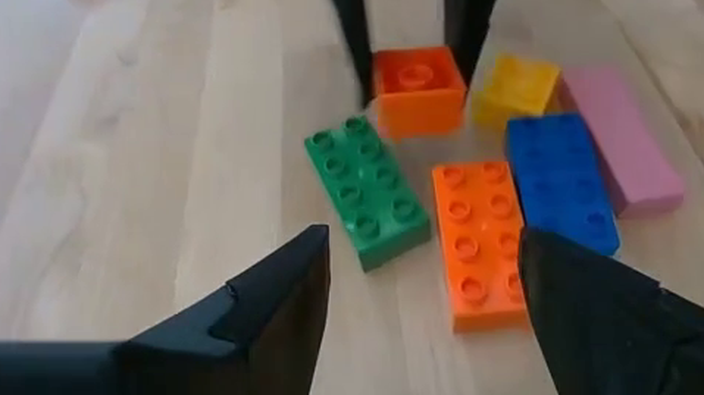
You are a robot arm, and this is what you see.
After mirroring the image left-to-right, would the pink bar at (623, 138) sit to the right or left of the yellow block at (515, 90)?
Left
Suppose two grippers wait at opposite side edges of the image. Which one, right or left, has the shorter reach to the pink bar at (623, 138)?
Right
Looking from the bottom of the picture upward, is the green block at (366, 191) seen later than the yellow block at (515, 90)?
No
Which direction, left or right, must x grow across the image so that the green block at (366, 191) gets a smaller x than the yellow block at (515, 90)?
Right
